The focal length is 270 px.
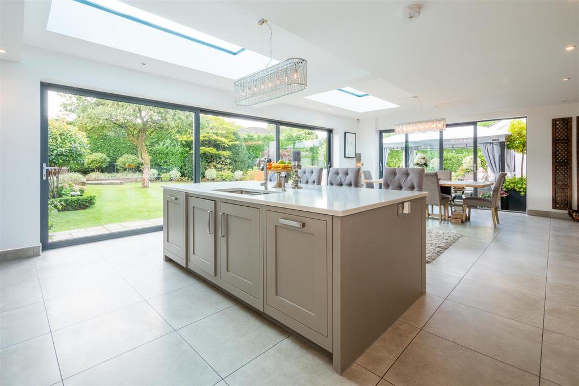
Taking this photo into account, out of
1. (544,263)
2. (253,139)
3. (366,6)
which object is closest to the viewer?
(366,6)

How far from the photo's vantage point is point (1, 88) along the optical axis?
2.97 meters

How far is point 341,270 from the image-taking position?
135 cm

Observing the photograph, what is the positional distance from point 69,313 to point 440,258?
3.53m

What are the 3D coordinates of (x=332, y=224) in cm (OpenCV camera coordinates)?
(22, 16, 136)

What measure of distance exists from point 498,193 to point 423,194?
12.0 feet

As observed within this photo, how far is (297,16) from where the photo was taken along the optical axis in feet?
7.59

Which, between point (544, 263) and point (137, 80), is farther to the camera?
point (137, 80)

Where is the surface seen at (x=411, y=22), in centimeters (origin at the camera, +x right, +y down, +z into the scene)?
(109, -152, 240)

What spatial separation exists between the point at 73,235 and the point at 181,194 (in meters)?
2.28

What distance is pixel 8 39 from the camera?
8.18 ft

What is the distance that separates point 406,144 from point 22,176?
812 centimetres

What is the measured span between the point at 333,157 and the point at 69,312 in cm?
685

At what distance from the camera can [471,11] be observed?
2219mm

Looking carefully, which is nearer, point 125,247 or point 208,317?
point 208,317

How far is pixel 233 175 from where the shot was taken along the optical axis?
5.42m

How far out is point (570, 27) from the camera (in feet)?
8.09

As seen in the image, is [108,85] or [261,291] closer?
[261,291]

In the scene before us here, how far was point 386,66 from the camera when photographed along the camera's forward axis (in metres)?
3.47

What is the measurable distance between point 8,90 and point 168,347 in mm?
3490

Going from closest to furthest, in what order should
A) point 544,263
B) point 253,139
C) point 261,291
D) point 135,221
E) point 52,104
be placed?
point 261,291
point 544,263
point 52,104
point 135,221
point 253,139

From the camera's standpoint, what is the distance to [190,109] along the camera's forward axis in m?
4.72

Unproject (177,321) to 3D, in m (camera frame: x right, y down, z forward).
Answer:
(-0.77, 0.88, 1.85)
